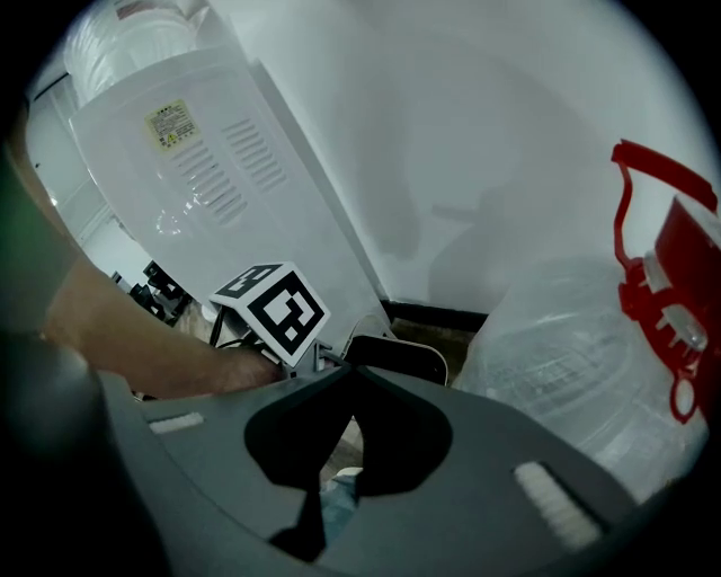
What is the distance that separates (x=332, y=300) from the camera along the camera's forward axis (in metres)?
0.361

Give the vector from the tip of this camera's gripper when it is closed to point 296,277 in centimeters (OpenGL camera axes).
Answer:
(-4.8, 6.1, -3.5)

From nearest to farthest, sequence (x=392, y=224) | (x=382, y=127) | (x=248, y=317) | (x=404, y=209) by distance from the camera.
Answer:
(x=248, y=317), (x=382, y=127), (x=404, y=209), (x=392, y=224)

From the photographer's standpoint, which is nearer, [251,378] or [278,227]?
[251,378]

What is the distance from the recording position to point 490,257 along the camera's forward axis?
0.262 m

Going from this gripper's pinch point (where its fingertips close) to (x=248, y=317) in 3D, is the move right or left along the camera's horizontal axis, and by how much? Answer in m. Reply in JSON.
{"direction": "left", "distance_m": 0.068}

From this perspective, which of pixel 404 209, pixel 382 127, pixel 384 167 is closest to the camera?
pixel 382 127

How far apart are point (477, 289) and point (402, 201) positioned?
0.809 feet

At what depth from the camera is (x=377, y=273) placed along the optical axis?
0.457m

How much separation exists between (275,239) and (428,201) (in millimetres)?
248

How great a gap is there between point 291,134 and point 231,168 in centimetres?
12.2

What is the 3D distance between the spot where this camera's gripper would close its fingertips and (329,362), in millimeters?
80

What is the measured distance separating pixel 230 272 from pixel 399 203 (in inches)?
11.15

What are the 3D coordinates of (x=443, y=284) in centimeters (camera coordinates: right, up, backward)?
(19.2, 0.5, -37.6)

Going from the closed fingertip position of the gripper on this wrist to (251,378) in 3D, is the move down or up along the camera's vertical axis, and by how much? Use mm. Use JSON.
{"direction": "down", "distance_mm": 23}

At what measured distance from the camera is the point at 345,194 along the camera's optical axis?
30.5 cm

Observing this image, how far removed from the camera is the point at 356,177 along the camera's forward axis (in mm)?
267

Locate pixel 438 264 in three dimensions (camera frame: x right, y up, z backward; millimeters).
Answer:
(162, 47, -336)

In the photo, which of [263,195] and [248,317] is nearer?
[248,317]

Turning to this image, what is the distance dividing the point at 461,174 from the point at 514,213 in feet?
0.321

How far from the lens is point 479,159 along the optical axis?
0.533 feet

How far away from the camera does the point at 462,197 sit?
0.214 m

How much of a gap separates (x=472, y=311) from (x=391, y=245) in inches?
10.75

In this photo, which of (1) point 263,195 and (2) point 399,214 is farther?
(2) point 399,214

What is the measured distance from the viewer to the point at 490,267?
0.277 metres

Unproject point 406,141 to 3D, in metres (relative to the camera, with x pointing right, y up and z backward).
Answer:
(0.062, 0.200, -0.189)

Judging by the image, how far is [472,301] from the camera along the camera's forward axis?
0.367 m
